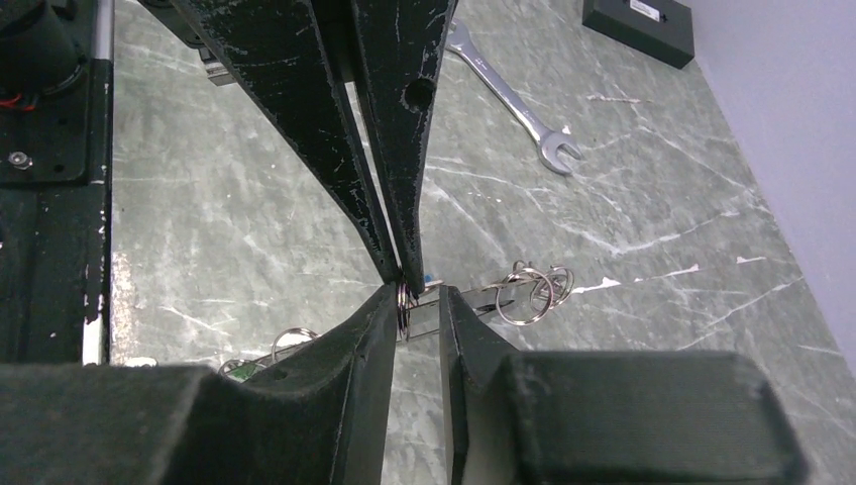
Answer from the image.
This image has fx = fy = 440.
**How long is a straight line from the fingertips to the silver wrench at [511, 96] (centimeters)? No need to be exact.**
39

